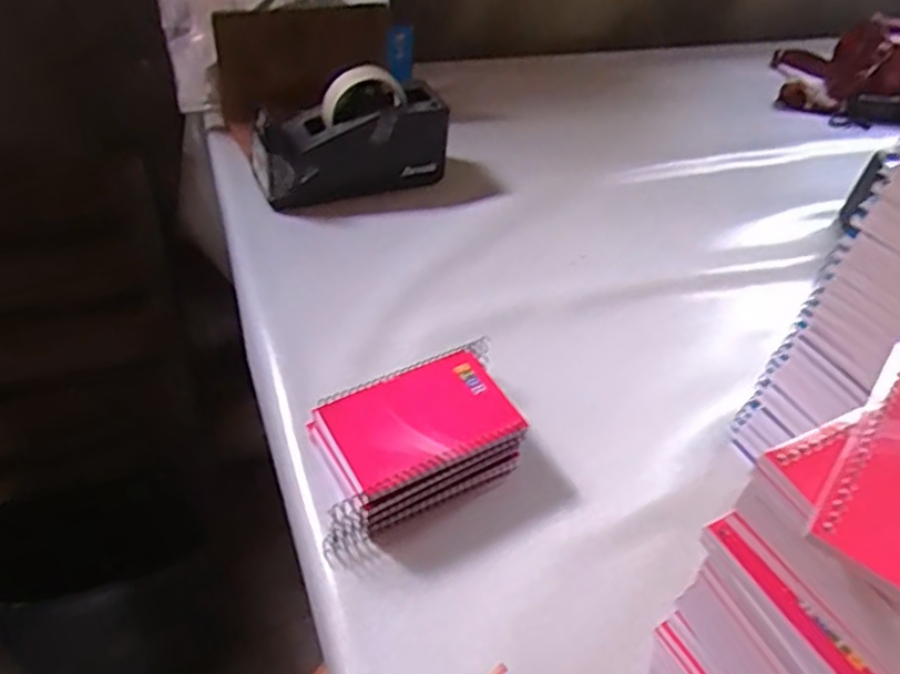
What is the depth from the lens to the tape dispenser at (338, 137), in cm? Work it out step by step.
Opposite edges: (251, 151), (449, 115)
True size across the line of sight ≈ 21.0 cm
Size in the image = √((449 - 251)² + (151 - 115)²) = 201 px
Focal length ≈ 710 px
Depth = focal length · true size / size in the image = 710 · 21.0 / 201 = 74.2 cm
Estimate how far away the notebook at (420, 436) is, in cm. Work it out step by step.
Opposite edges: (331, 461), (498, 384)
True size across the line of sight ≈ 13.3 cm
Size in the image = √((498 - 331)² + (461 - 384)²) = 184 px
Depth = focal length · true size / size in the image = 710 · 13.3 / 184 = 51.3 cm
